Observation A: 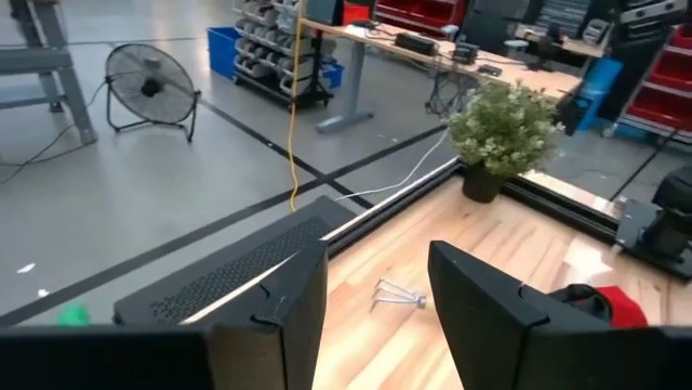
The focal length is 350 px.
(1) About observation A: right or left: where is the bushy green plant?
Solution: Right.
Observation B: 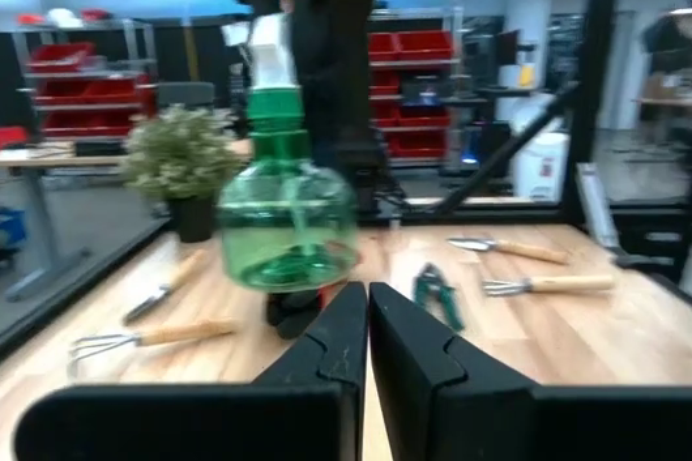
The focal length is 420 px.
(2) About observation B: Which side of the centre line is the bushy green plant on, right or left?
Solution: Left.
